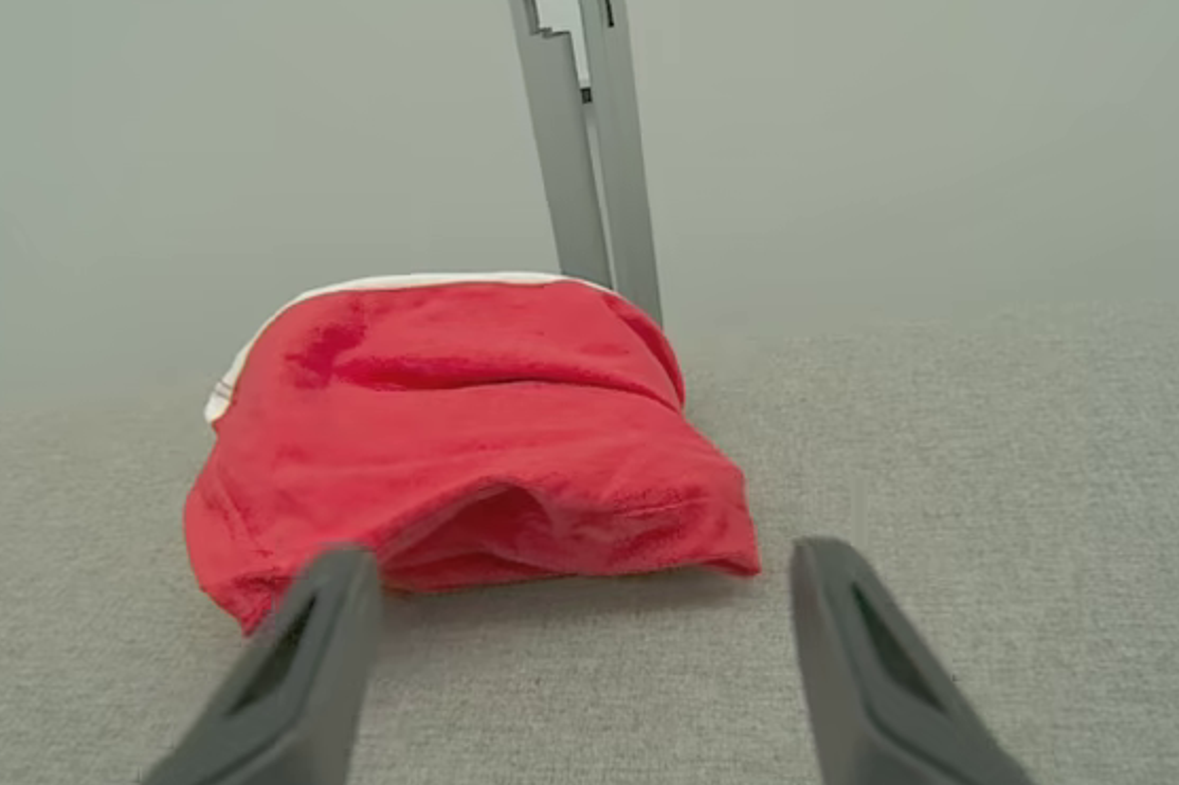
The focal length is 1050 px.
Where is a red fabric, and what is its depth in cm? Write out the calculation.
Location: (456, 428)
Opposite edges: (202, 470), (684, 418)
Size in the image = sqrt((684 - 202)**2 + (470 - 418)**2) = 485 px
Actual size ~ 14.9 cm
Distance = focal length * actual size / size in the image = 1050 * 14.9 / 485 = 32.3 cm
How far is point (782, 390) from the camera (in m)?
0.411
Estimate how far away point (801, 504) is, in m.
0.337
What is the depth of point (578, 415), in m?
0.320
